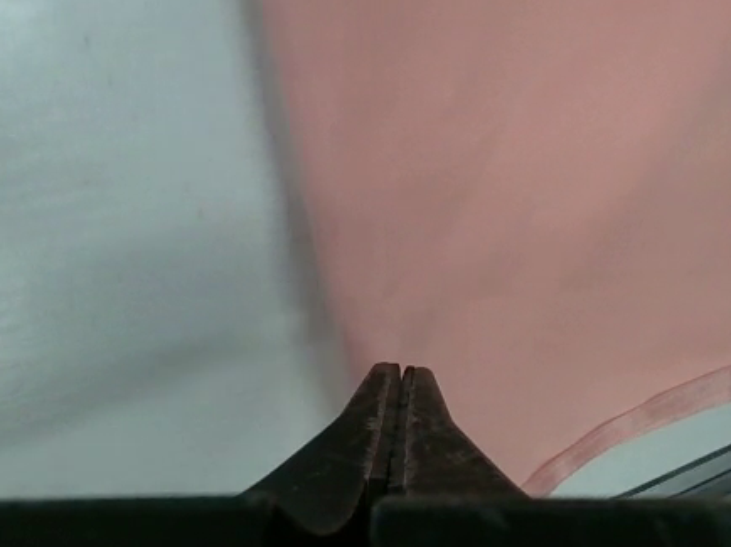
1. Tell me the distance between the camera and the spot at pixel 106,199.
155 mm
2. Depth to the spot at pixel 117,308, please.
164 mm
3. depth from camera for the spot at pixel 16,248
154 mm
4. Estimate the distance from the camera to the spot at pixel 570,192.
190 mm
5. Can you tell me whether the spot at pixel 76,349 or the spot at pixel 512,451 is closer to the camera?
The spot at pixel 76,349
